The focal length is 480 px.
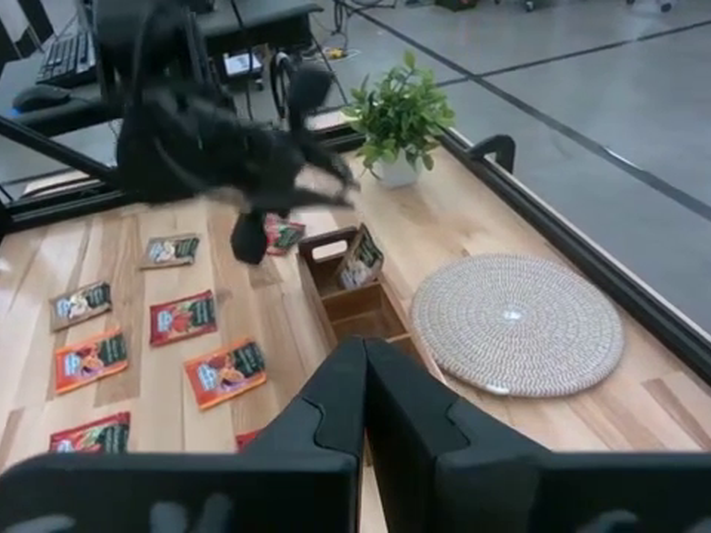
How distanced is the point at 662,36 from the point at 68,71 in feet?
13.133

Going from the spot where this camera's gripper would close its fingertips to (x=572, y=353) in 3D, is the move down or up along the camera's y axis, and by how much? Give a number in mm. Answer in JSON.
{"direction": "down", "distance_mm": 60}

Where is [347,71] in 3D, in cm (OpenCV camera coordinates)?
(-7.2, -149.8, 371.2)

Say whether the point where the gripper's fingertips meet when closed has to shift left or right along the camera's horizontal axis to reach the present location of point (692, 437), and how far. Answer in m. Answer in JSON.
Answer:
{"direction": "right", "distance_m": 0.259}

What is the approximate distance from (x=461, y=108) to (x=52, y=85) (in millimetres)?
2432

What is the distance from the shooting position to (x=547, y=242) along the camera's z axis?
592 mm

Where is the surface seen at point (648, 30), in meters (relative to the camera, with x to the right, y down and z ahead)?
(2.157, -1.752, 3.745)

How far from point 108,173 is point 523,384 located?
2.151 ft

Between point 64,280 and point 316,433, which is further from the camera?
point 64,280

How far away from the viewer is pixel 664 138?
2.489m

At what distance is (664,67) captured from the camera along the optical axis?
317.1cm

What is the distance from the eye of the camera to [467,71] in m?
3.461

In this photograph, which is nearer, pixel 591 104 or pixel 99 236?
pixel 99 236

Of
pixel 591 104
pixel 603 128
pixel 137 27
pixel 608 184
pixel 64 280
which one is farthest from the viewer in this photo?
pixel 591 104

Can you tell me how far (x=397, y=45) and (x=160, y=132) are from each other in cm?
425.5

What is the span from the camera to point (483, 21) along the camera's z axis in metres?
4.410

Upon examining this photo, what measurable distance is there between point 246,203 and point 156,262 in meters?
0.293

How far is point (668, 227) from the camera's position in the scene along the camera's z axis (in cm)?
194.5

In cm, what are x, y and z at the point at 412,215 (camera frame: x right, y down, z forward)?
(7.5, -6.9, 66.2)

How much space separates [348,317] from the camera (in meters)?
0.504

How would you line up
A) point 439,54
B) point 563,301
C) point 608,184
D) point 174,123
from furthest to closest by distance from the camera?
point 439,54 → point 608,184 → point 563,301 → point 174,123

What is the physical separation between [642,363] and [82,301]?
611 mm

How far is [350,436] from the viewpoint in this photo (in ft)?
0.207

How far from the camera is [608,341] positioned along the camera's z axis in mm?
462

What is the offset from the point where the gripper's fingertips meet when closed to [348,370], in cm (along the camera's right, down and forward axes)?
(-0.2, -0.1, -2.3)

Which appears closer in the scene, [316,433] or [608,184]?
[316,433]

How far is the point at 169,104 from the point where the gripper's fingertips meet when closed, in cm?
27.9
